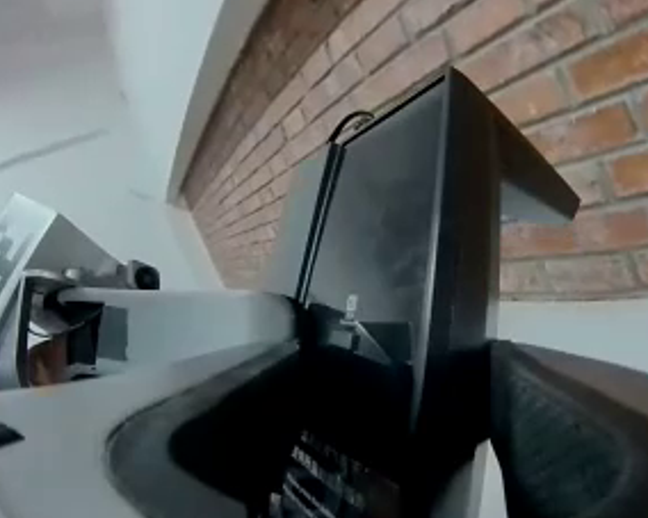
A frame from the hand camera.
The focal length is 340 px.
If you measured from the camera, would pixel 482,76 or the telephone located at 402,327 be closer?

telephone located at 402,327

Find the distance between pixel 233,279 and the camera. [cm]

225.5

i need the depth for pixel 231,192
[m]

1.490

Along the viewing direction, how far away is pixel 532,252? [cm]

43.3

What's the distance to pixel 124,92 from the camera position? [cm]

246.4

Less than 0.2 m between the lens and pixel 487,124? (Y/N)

Y

